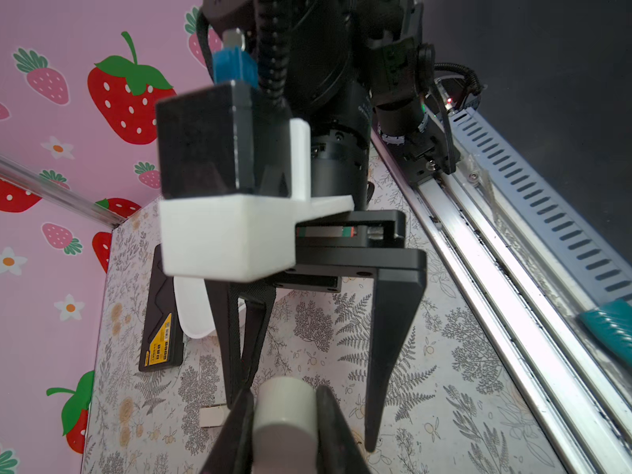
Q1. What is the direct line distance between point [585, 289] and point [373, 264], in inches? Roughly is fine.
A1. That's roughly 11 in.

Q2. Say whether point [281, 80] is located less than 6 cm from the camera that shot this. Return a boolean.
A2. false

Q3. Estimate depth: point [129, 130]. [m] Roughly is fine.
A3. 0.59 m.

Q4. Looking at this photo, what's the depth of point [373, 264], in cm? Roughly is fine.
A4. Its depth is about 12 cm.

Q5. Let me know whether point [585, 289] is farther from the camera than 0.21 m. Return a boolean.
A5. true

